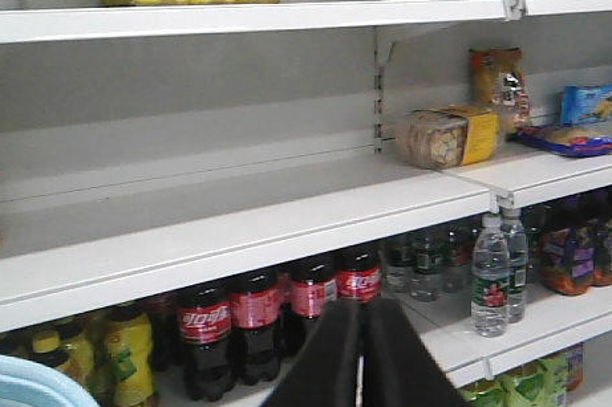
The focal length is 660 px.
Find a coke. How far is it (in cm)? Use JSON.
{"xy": [202, 302], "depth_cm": 96.7}
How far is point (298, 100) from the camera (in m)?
1.19
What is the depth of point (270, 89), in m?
1.16
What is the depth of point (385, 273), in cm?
137.9
